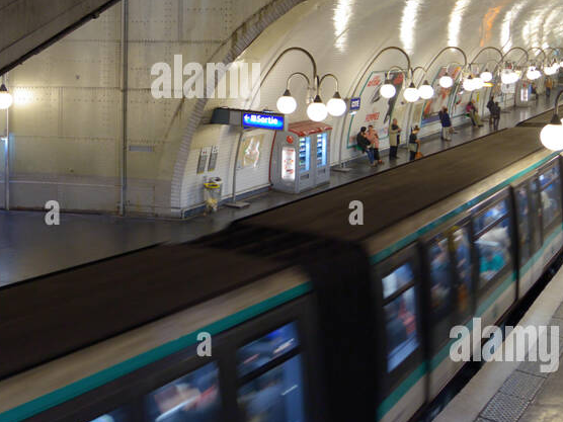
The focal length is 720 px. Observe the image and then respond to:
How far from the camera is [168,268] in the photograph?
4.70 metres

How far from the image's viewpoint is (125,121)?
47.3ft

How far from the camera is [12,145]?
1504cm

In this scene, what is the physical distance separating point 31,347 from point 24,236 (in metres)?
10.4

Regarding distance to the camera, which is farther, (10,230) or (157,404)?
(10,230)

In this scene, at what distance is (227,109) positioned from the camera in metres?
13.9

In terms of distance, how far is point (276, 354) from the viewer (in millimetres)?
4417

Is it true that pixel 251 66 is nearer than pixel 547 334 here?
No

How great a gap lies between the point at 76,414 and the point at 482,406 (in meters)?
4.81

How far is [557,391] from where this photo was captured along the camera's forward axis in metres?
7.46

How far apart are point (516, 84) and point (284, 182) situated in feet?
70.2

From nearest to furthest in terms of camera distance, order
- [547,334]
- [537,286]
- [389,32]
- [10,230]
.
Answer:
1. [547,334]
2. [537,286]
3. [10,230]
4. [389,32]

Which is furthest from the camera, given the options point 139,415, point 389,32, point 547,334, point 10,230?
point 389,32

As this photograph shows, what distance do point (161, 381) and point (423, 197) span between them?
184 inches

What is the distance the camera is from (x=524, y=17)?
2346 centimetres

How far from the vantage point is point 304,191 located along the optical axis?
1795 cm

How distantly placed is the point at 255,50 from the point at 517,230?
635 cm

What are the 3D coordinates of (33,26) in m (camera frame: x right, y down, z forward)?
(-1.79, -1.33, 4.95)

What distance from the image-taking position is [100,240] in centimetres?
1284

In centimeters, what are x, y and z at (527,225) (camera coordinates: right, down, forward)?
(332, 15, 1037)

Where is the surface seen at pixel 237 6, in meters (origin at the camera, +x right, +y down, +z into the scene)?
(-0.84, -3.88, 13.33)

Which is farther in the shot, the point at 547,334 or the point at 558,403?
the point at 547,334

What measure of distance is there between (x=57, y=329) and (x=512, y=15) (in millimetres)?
21198
